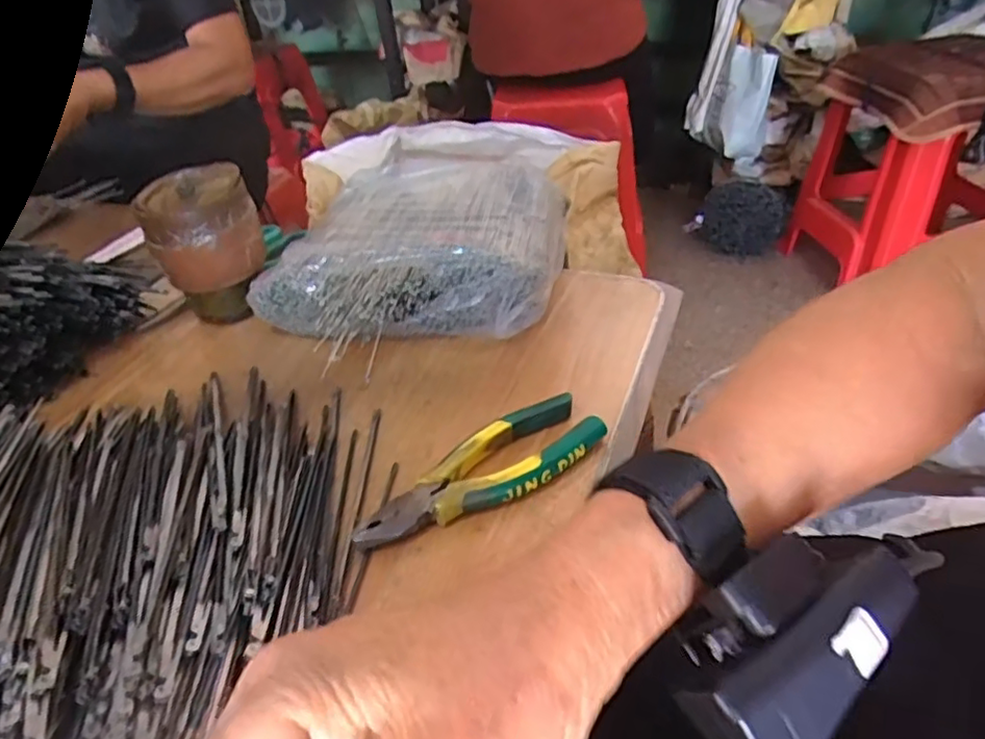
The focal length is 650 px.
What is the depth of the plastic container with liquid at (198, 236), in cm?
53.5
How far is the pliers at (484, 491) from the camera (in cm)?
37.5
